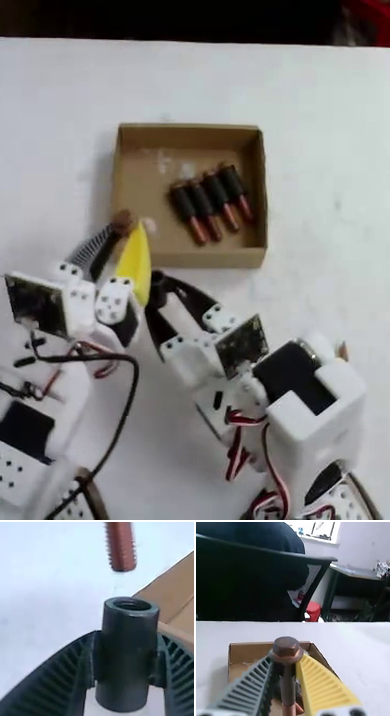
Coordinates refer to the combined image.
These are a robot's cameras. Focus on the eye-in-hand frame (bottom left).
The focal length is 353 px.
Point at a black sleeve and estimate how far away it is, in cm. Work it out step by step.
Position in the image: (128, 649)
Edge pixels: (119, 711), (133, 597)
Apparent size = √((133 - 119)² + (711 - 597)²) = 115 px
True size ≈ 4.0 cm
Distance from the camera = focal length × true size / apparent size = 353 × 4.0 / 115 = 12.3 cm
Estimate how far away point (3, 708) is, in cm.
9.0
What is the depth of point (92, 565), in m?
0.33
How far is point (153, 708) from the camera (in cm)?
18.4
